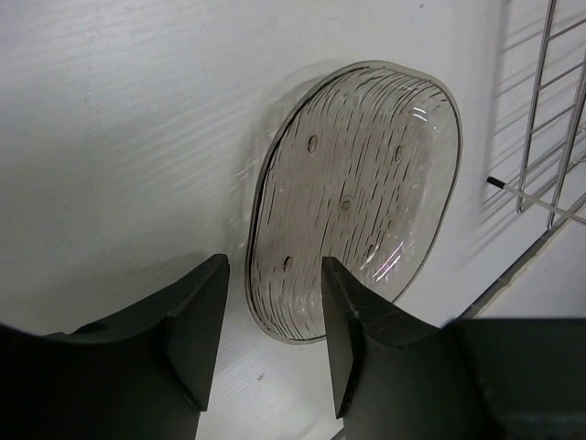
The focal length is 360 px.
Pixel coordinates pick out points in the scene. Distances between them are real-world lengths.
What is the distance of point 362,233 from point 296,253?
49mm

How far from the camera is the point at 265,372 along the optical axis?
216 mm

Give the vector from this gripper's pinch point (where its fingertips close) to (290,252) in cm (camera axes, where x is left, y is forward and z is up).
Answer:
(-0.8, 3.8, 0.2)

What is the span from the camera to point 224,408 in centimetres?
20.7

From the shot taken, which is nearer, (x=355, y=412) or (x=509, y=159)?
(x=355, y=412)

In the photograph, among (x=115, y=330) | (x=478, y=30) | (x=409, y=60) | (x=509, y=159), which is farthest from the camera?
(x=509, y=159)

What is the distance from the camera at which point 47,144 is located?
0.361 feet

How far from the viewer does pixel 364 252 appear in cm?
22.4

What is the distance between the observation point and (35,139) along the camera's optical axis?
0.354ft

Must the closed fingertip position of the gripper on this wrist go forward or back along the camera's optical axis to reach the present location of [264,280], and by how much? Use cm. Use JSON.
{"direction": "forward", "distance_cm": 3.0}

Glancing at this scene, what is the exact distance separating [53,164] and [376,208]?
164 millimetres

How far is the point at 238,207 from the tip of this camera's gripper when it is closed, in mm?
30

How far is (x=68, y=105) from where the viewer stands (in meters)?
0.11

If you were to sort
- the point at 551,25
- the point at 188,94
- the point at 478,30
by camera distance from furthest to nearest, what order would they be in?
the point at 551,25 > the point at 478,30 > the point at 188,94

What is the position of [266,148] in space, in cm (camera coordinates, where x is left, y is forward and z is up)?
(0.8, 15.6, 3.3)

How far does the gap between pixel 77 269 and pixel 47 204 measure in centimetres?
2.6

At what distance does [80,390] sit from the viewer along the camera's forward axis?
0.05 m

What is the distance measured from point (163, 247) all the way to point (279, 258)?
0.199 ft

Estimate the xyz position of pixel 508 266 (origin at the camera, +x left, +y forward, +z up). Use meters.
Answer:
(-0.250, 0.399, -0.048)

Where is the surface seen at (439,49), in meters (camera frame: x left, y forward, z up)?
(-0.086, 0.198, 0.096)

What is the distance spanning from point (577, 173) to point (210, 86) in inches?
18.50

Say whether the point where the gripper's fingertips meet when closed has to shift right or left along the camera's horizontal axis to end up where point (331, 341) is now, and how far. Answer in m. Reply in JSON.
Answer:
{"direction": "right", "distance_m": 0.020}

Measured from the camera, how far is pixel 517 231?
0.38 m

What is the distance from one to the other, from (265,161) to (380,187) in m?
0.09

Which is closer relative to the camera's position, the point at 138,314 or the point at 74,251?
the point at 138,314

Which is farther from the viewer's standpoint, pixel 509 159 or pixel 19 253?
pixel 509 159

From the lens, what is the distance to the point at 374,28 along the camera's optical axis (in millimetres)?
166
